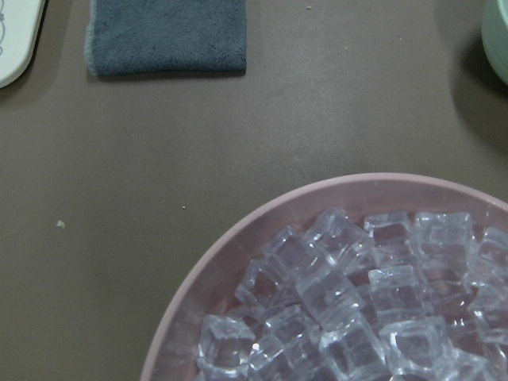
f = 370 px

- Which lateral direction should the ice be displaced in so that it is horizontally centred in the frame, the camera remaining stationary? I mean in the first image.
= left
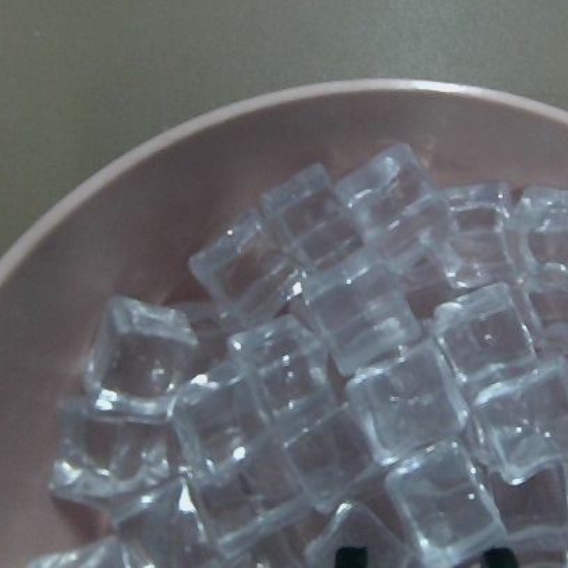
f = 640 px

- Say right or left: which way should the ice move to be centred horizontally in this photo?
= right
